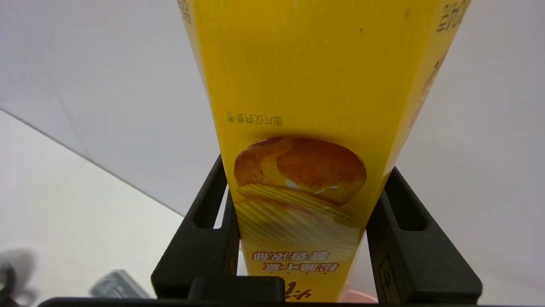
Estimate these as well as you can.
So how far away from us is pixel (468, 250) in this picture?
194 mm
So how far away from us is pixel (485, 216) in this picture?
173 mm
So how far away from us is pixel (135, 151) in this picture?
395 mm
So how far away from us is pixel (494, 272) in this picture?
193 mm
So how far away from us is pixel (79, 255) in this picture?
371 mm
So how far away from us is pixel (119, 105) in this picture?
349 mm
